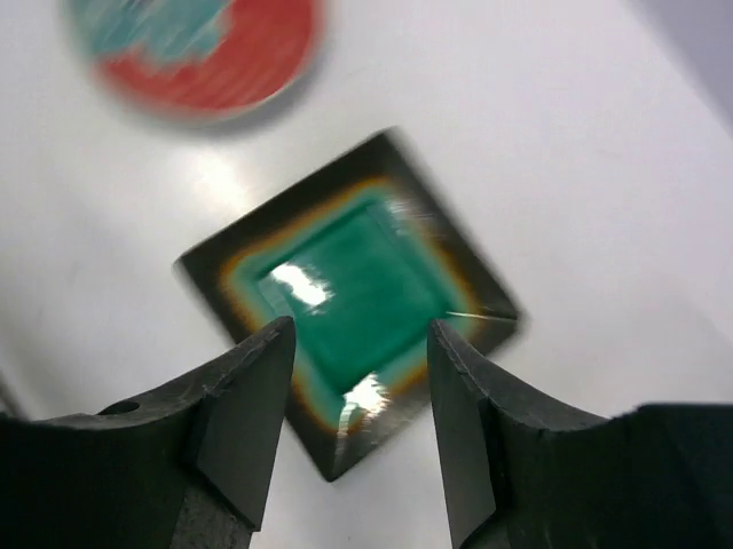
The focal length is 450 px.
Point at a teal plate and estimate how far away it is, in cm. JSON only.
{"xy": [355, 254], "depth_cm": 37.7}
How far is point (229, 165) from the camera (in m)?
0.393
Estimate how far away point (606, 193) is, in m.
0.447
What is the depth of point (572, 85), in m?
0.459
